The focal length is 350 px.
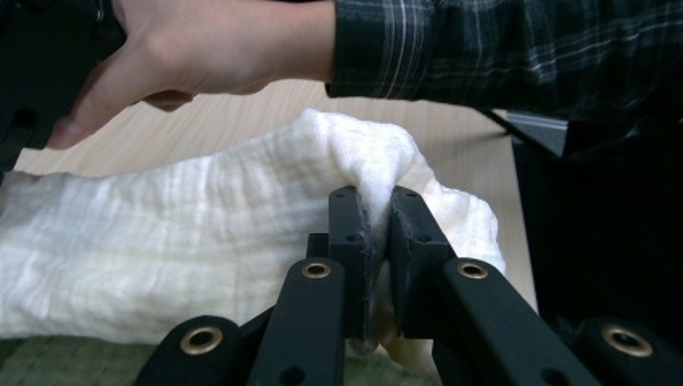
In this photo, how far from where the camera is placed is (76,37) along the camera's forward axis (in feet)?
0.464

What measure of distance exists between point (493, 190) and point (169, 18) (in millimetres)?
345

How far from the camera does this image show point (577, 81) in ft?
0.713

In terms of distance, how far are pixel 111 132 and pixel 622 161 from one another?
63.6 cm

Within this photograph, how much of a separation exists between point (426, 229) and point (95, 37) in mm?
158

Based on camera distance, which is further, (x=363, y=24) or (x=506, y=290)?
(x=363, y=24)

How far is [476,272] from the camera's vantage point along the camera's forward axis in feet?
0.239

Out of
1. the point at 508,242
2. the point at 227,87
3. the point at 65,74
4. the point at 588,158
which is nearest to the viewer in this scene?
the point at 65,74

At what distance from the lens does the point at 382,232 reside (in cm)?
10.6

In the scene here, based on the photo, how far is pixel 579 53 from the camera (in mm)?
209

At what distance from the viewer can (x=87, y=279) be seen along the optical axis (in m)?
0.166

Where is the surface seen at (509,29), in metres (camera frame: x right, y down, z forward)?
(0.096, -0.093, 0.198)

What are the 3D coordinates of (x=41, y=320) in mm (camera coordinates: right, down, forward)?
(-139, 59, 161)

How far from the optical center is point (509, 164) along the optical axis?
412 mm

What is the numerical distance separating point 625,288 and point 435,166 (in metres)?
0.230

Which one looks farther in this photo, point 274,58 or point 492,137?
point 492,137

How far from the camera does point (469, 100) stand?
0.227 meters
